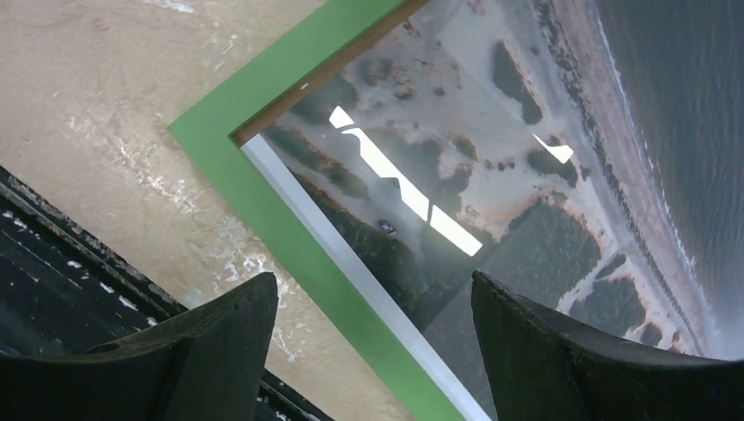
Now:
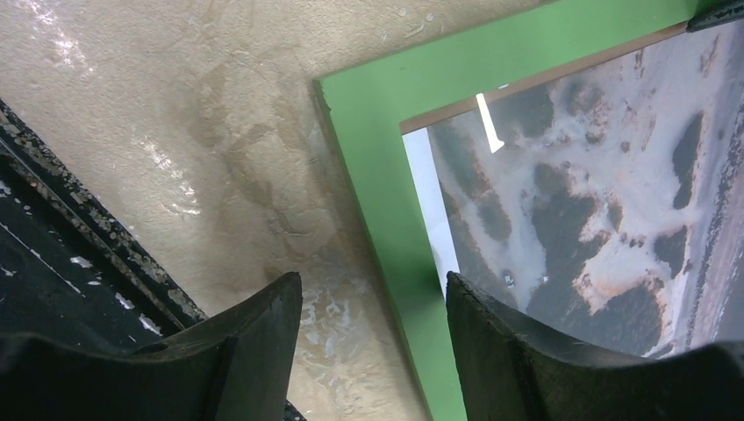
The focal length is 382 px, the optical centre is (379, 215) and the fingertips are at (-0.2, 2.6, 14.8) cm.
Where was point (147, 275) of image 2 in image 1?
[115, 265]
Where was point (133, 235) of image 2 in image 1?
[96, 237]
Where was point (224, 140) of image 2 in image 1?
[131, 159]
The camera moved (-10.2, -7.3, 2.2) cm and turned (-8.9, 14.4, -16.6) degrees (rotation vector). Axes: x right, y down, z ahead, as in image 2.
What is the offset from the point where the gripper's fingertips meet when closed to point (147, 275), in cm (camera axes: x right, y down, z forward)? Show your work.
In image 1: (115, 265)
Lens distortion: small
With the camera's turn undone = (115, 265) rotated by (8.9, -14.4, 16.6) degrees = (-58, 97)
Parallax in x = -58 - 147 = -205 px
Pixels from centre = -58 - 379 = -437 px
Depth = (focal length · move right - pixels from centre · move ahead) / parallax = (382 · (-10.2) - (-437) · 2.2) / (-205) = (-3896.4 - (-961.4)) / (-205) = -2935 / (-205) = 14.3 cm
Right of the camera = (x - centre x) · depth / focal length = (147 - 379) · 14.3 / 382 = -8.7 cm
Down from the camera = (y - centre y) · depth / focal length = (275 - 215) · 14.3 / 382 = 2.2 cm
From the fingertips = (right, down, depth) - fingertips = (-8.7, 2.2, 14.3) - (-0.2, 2.6, 14.8) = (-8.5, -0.4, -0.5) cm
Would closing now pinch that exact spot? no
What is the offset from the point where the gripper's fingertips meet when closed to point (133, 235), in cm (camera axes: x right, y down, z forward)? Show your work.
In image 1: (96, 237)
Lens distortion: small
With the camera's turn undone = (96, 237) rotated by (8.9, -14.4, 16.6) degrees = (-83, 52)
Parallax in x = -83 - 133 = -216 px
Pixels from centre = -83 - 379 = -462 px
Depth = (focal length · move right - pixels from centre · move ahead) / parallax = (382 · (-10.2) - (-462) · 2.2) / (-216) = (-3896.4 - (-1016.4)) / (-216) = -2880 / (-216) = 13.3 cm
Right of the camera = (x - centre x) · depth / focal length = (133 - 379) · 13.3 / 382 = -8.6 cm
Down from the camera = (y - centre y) · depth / focal length = (235 - 215) · 13.3 / 382 = 0.7 cm
From the fingertips = (right, down, depth) - fingertips = (-8.6, 0.7, 13.3) - (-0.2, 2.6, 14.8) = (-8.4, -1.9, -1.5) cm
Would closing now pinch that exact spot? no
